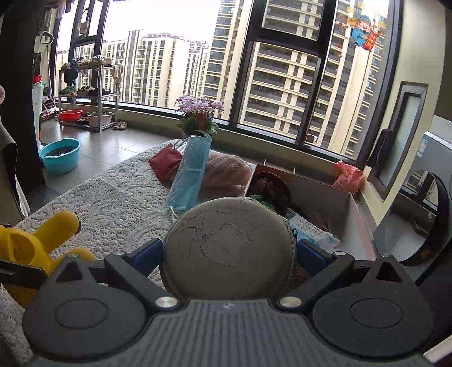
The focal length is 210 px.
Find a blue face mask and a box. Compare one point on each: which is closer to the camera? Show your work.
Blue face mask: at (182, 196), depth ≈ 33.5 cm
Box: at (335, 205), depth ≈ 37.1 cm
Compare the depths: 33.5 < 37.1
Answer: blue face mask
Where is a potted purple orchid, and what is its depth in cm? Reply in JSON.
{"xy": [197, 121], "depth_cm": 166.9}
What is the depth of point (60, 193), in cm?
103.6
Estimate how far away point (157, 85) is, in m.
2.005
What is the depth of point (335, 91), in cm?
155.6
